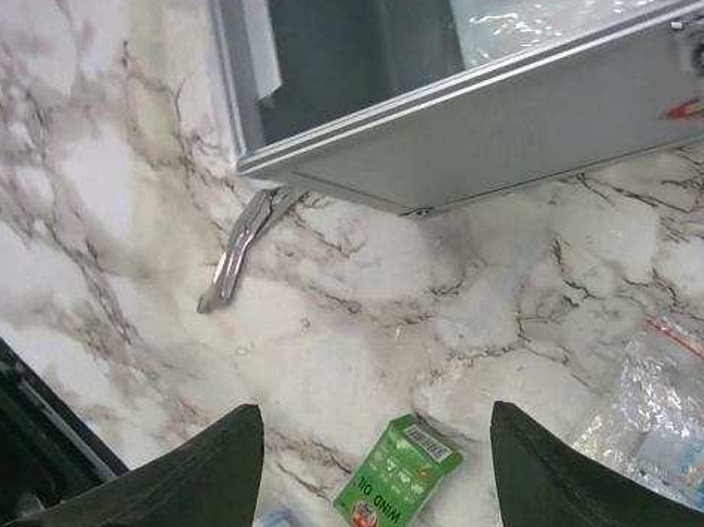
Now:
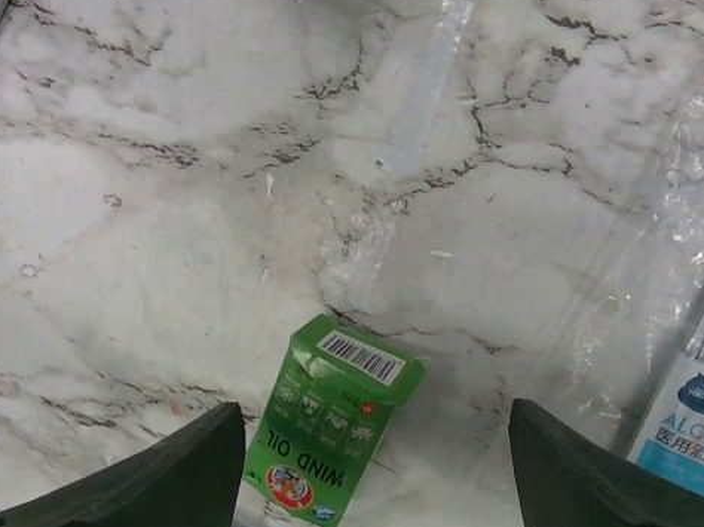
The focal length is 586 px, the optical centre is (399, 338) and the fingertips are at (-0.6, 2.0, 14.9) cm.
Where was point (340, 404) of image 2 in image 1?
[408, 467]
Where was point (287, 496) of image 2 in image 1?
[361, 523]
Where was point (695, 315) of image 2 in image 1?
[629, 460]
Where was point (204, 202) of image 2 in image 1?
[357, 335]
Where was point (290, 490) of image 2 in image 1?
[364, 519]
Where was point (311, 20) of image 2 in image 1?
[440, 254]
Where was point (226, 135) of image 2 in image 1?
[380, 302]
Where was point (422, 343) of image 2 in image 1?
[466, 445]
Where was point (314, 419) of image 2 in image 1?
[390, 474]
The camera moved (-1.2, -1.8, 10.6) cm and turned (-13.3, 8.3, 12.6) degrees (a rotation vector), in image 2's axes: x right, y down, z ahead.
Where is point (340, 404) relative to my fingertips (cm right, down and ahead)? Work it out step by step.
Match in image 1: (408, 467)
Lens distortion: small
Without the rotation = (408, 467) rotated by (13.3, -8.3, -12.6) degrees = (337, 334)
Disparity in y = 334 - 404 = -70 px
Pixels from centre = 334 - 338 = -4 px
Depth = (focal length * move down - pixels from centre * move ahead) / disparity = (586 * (-1.8) - (-4) * 10.6) / (-70) = (-1054.8 - (-42.4)) / (-70) = -1012.4 / (-70) = 14.5 cm
Right of the camera = (x - centre x) * depth / focal length = (340 - 399) * 14.5 / 586 = -1.5 cm
Down from the camera = (y - centre y) * depth / focal length = (404 - 338) * 14.5 / 586 = 1.6 cm
Offset = (right, down, depth) - fingertips = (-1.5, 1.6, 14.5) - (-0.6, 2.0, 14.9) = (-0.9, -0.4, -0.4) cm
Between the fingers? yes
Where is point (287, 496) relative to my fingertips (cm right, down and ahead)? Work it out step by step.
Match in image 1: (361, 523)
Lens distortion: small
Without the rotation = (361, 523) rotated by (13.3, -8.3, -12.6) degrees = (304, 397)
Disparity in y = 397 - 496 = -99 px
Pixels from centre = 397 - 338 = 59 px
Depth = (focal length * move down - pixels from centre * move ahead) / disparity = (586 * (-1.8) - 59 * 10.6) / (-99) = (-1054.8 - 625.4) / (-99) = -1680.2 / (-99) = 17.0 cm
Right of the camera = (x - centre x) * depth / focal length = (287 - 399) * 17.0 / 586 = -3.2 cm
Down from the camera = (y - centre y) * depth / focal length = (496 - 338) * 17.0 / 586 = 4.6 cm
Offset = (right, down, depth) - fingertips = (-3.2, 4.6, 17.0) - (-0.6, 2.0, 14.9) = (-2.6, 2.6, 2.1) cm
Between the fingers? no
